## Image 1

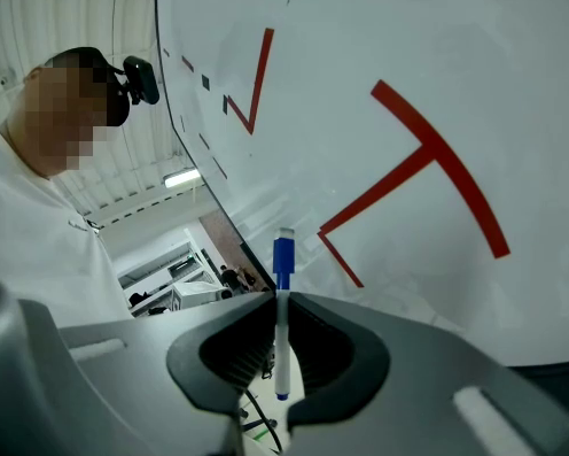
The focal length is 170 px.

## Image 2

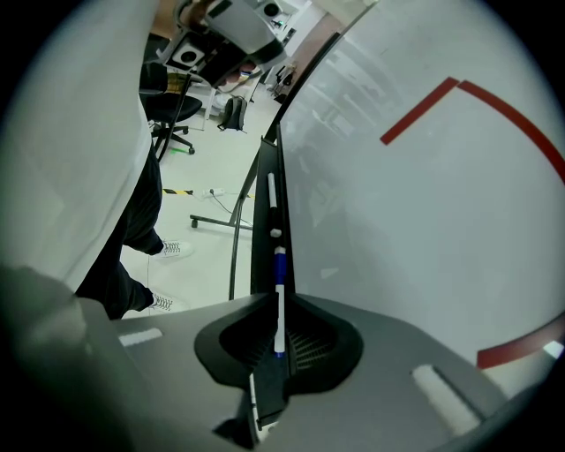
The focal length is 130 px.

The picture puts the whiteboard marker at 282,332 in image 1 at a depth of 12cm.
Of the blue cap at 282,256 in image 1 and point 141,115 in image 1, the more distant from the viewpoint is point 141,115 in image 1.
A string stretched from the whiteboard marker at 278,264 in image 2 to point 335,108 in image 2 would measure 21cm.
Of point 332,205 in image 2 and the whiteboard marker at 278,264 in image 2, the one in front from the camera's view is point 332,205 in image 2.
